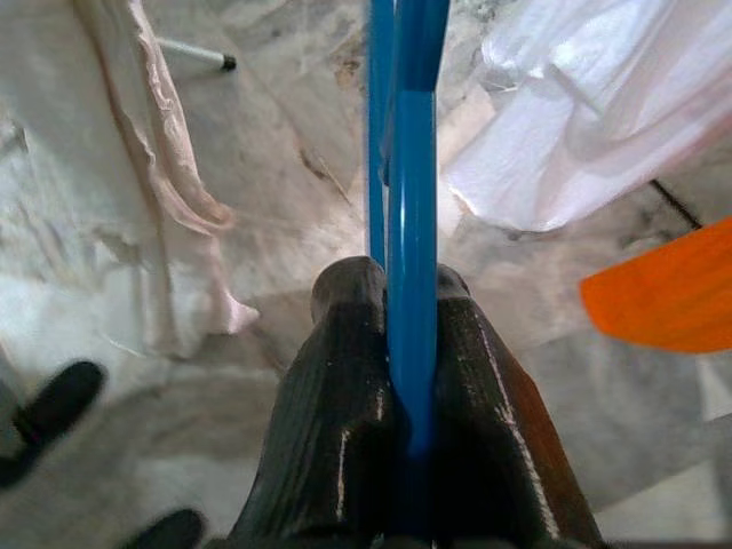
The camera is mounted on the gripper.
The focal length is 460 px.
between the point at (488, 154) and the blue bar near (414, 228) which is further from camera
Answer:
The point at (488, 154), I'd say.
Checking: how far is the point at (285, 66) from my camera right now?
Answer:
It's roughly 97.6 cm from the lens.
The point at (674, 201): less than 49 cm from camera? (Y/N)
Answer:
N
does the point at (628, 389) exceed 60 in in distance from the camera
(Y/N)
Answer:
N
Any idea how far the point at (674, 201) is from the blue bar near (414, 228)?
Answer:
It's about 123.1 cm.
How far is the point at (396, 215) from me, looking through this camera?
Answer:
Maybe 6.2 cm.
